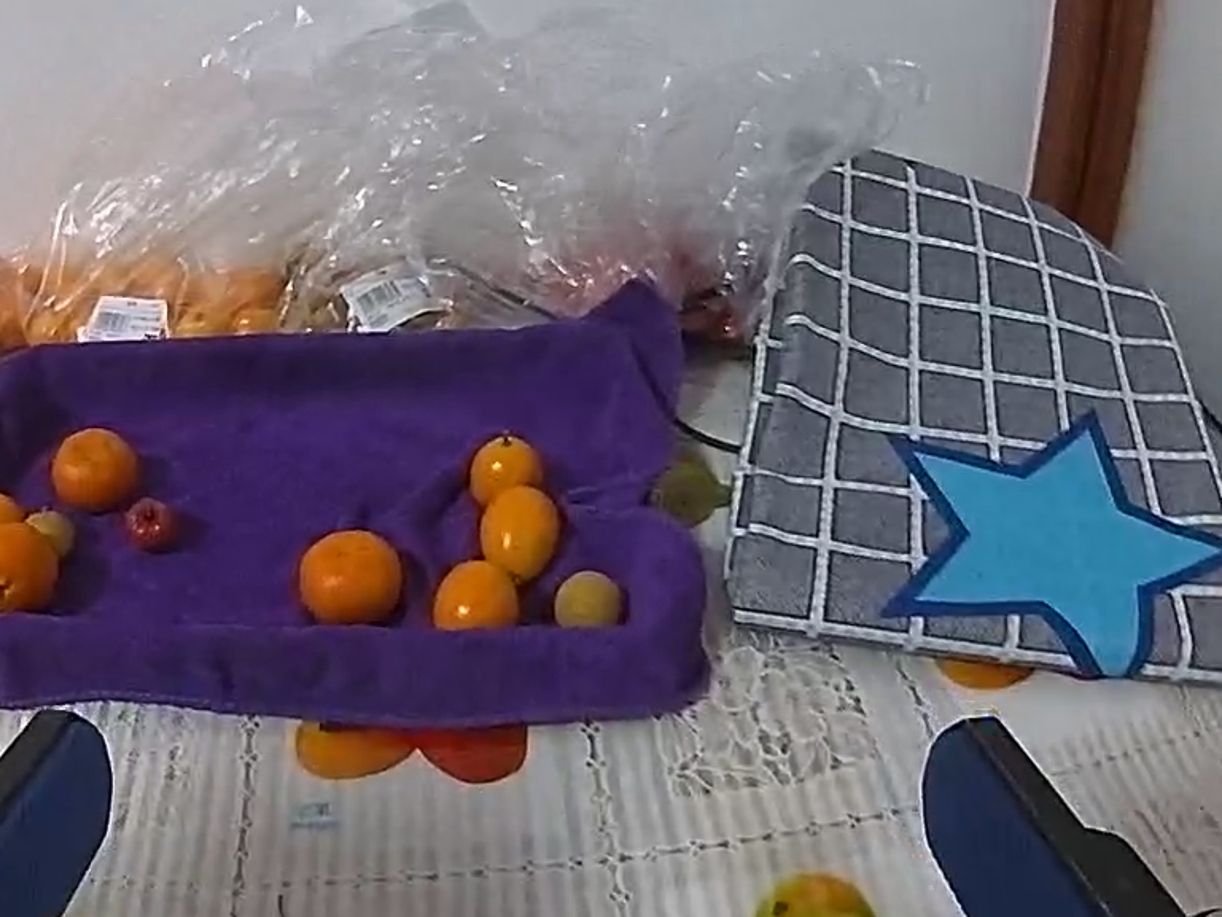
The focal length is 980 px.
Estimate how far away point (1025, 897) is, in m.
0.08
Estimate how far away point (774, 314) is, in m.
0.48
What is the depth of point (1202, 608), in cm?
33.0
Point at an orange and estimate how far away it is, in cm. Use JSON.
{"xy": [352, 570], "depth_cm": 36.8}
